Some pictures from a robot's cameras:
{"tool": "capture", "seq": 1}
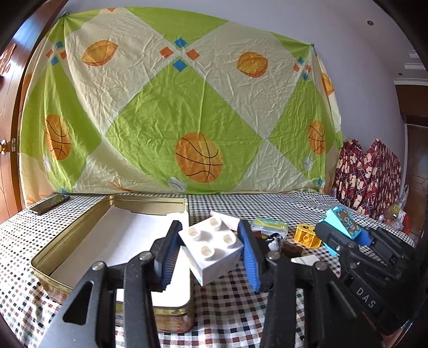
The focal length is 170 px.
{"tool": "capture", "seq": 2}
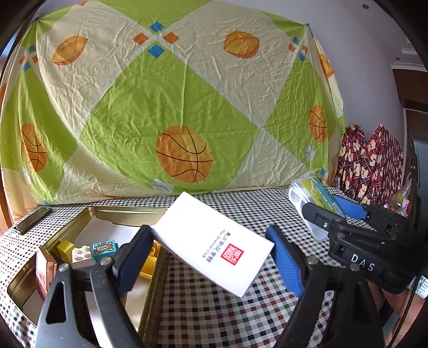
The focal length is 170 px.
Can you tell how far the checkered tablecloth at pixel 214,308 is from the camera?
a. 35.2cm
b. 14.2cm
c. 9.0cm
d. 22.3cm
b. 14.2cm

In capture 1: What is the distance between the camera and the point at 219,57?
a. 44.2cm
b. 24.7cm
a. 44.2cm

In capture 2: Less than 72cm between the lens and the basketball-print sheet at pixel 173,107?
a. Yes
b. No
a. Yes

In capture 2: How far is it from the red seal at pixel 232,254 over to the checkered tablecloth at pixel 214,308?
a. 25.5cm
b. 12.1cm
b. 12.1cm

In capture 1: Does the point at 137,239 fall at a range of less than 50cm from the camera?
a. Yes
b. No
a. Yes

